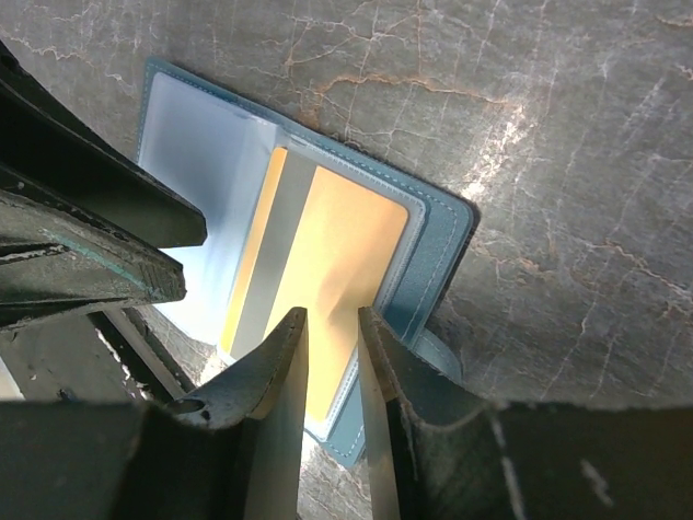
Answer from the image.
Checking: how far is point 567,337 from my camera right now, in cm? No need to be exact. 13 centimetres
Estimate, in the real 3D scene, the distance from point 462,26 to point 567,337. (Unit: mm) 89 millimetres
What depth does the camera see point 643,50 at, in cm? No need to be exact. 11 centimetres
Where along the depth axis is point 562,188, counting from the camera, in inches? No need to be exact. 5 inches
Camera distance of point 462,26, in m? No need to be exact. 0.13 metres
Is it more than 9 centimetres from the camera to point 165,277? Yep
